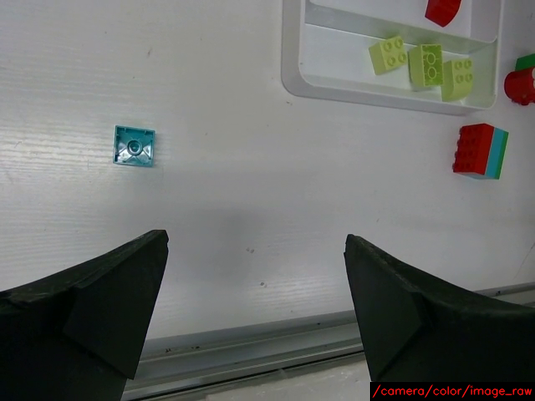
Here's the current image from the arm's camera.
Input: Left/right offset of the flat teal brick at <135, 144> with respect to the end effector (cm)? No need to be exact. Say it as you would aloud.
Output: left: eleven centimetres
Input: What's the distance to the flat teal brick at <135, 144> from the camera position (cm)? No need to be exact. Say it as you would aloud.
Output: twenty-eight centimetres
